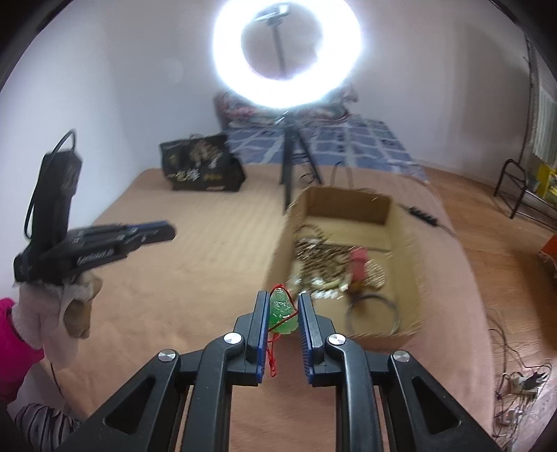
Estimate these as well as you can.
Compute the depth of the spot at x=146, y=308 in camera coordinates. No need to be exact.

Roughly 276mm.

What distance is the spot at x=245, y=110 from the camera at? No need to be exact.

Roughly 1026mm.

Give me the difference in range between the spot at x=424, y=250 and the spot at x=236, y=348, the first being farther. No need to be exact.

Roughly 250mm.

